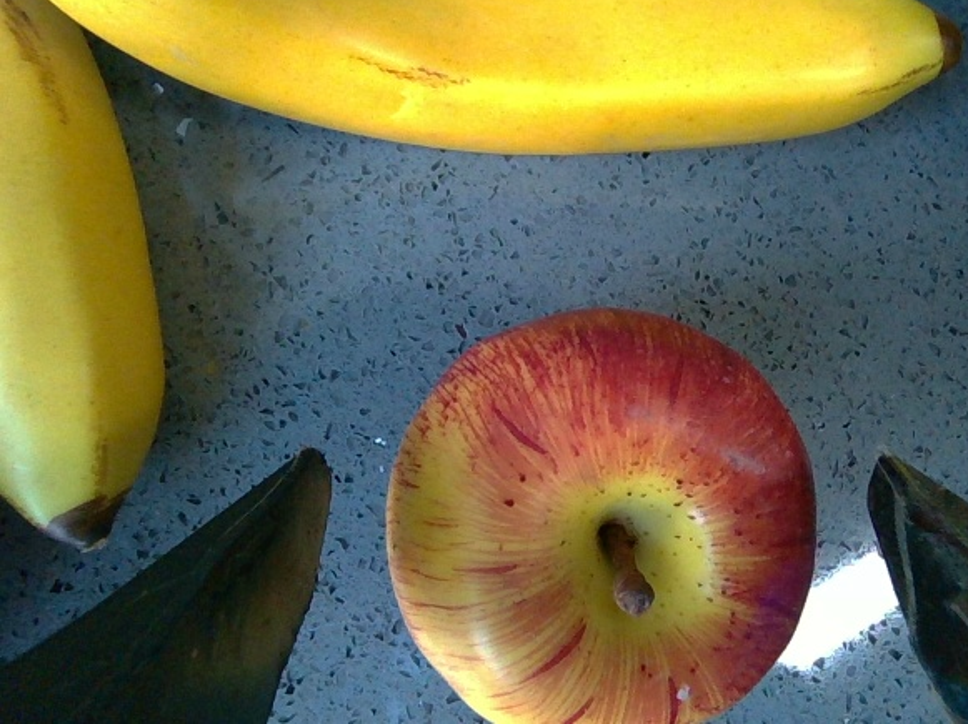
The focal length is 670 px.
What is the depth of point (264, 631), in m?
0.081
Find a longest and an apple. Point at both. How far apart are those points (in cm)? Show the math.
Longest: pixel (309, 24), depth ≈ 12.4 cm
Apple: pixel (602, 511), depth ≈ 10.0 cm
Offset in the image plane ≈ 10.0 cm
Depth offset = 12.4 - 10.0 = 2.4 cm
Distance = √(offset in the image plane² + depth offset²) = √(10.0² + 2.4²) = 10.3 cm
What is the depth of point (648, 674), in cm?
9.4
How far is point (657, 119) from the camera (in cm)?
14.9
